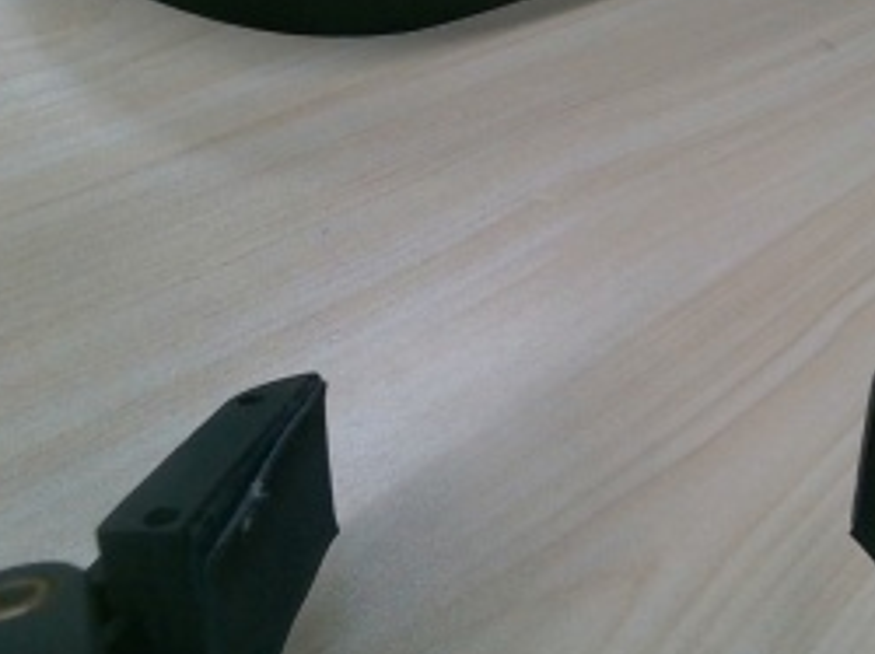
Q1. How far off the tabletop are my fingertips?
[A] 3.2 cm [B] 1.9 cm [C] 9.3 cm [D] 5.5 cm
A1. A

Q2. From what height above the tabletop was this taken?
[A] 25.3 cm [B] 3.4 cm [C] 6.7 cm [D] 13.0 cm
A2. D

